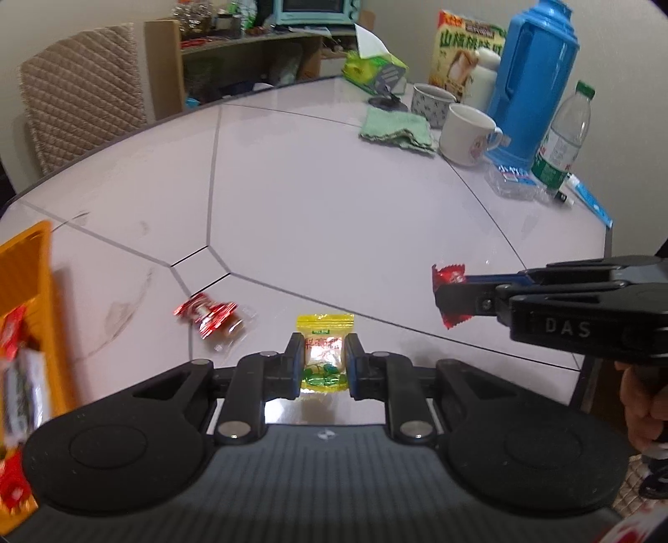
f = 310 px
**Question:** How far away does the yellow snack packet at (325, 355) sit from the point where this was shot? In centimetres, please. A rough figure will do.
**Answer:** 15 cm.

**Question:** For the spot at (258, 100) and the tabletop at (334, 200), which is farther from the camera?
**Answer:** The spot at (258, 100).

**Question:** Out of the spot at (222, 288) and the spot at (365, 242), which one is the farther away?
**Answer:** The spot at (365, 242).

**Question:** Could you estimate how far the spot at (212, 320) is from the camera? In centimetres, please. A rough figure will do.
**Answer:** 22 cm.

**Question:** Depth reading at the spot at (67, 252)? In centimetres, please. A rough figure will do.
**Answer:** 27 cm.

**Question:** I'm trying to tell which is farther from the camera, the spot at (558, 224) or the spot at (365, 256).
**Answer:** The spot at (558, 224).

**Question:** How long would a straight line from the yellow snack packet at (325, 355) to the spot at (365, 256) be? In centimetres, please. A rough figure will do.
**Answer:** 18 cm.

